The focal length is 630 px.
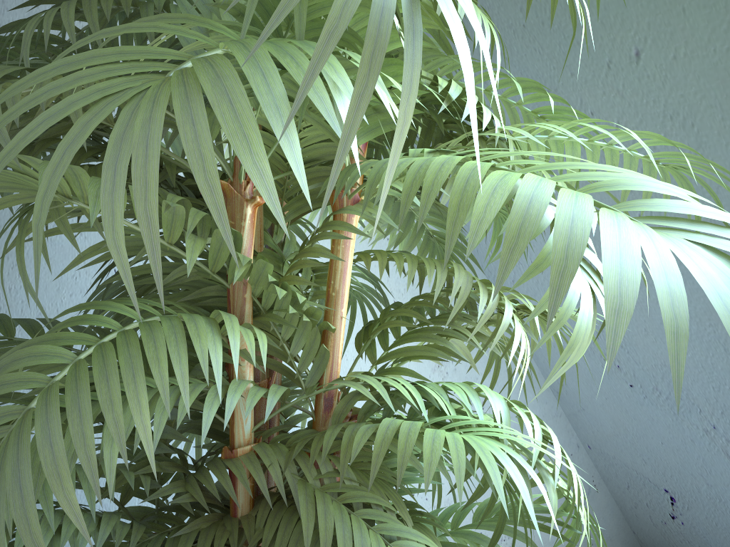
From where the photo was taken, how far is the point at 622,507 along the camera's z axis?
236cm

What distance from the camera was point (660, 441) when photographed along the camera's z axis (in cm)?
189

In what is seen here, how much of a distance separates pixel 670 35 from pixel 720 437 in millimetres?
1092

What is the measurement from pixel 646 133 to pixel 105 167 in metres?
0.60

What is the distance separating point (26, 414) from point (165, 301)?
0.16 meters

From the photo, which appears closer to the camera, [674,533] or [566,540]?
[566,540]

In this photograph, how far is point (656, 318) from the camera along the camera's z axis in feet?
5.13

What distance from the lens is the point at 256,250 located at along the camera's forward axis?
0.68 m

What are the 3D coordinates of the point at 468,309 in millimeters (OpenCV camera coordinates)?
(137, 47, 834)

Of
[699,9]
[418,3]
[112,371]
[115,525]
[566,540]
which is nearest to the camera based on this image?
[418,3]

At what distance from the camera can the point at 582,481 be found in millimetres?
2305

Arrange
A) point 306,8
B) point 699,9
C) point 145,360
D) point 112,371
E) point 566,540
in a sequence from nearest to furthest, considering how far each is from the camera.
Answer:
point 306,8, point 112,371, point 145,360, point 566,540, point 699,9

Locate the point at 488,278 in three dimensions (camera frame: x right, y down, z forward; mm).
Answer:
(408, 18, 2087)

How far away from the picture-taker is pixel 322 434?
0.59m

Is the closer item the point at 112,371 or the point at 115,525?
the point at 112,371

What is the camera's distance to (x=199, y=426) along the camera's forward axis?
2.55 feet

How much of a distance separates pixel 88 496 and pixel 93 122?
0.37 m

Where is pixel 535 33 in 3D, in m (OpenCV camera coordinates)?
(0.35, -0.50, 1.31)

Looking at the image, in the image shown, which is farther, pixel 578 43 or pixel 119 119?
pixel 578 43

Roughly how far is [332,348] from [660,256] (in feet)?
1.36

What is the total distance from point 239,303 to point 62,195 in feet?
0.63

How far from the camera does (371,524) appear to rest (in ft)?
1.93

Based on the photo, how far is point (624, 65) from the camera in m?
1.19
